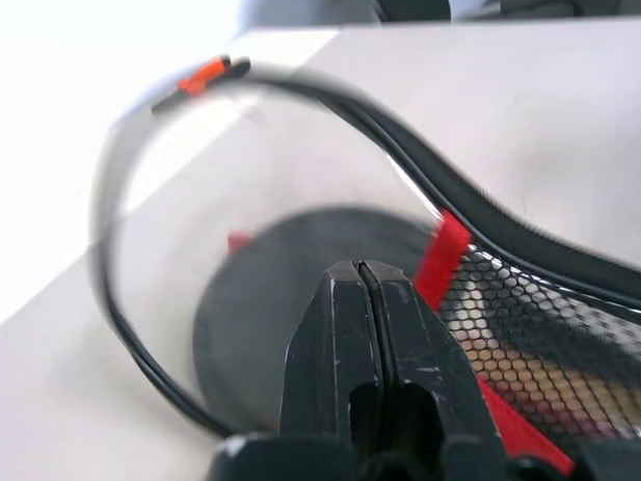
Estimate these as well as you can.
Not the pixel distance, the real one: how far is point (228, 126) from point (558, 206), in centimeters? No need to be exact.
Close to 34 centimeters.
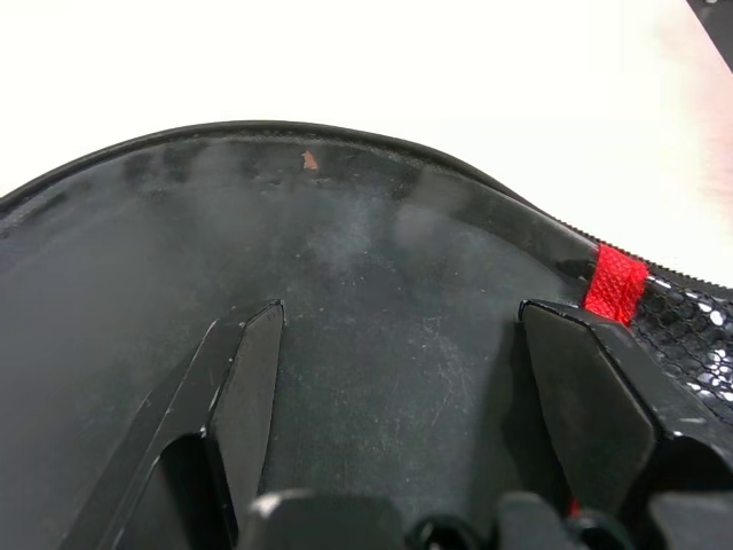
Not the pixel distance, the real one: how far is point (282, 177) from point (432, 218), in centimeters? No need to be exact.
Close to 5 centimeters.
